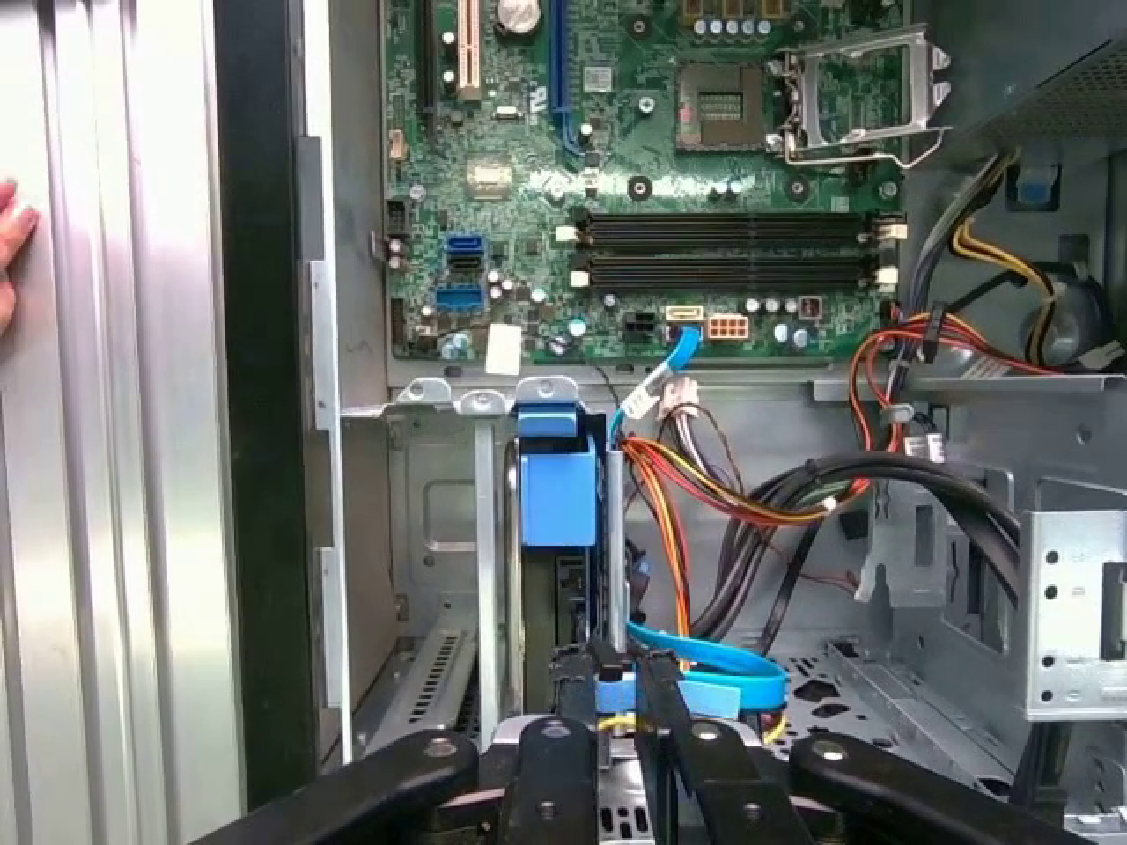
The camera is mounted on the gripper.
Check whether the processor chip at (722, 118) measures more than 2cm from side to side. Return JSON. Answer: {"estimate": true}
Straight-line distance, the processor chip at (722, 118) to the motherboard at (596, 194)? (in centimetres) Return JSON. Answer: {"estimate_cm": 7.2}
